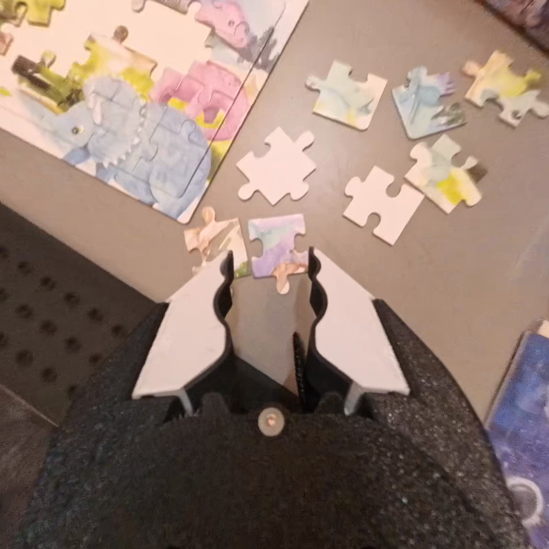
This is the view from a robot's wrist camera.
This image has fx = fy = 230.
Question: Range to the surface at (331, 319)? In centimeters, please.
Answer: Around 8.4 cm

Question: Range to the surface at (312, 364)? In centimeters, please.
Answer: Around 7.4 cm

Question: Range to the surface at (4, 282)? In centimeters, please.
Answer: Around 16.4 cm

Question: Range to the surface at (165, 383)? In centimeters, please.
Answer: Around 6.3 cm

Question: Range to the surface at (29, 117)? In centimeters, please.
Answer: Around 19.2 cm

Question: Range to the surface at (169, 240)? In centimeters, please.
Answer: Around 18.6 cm

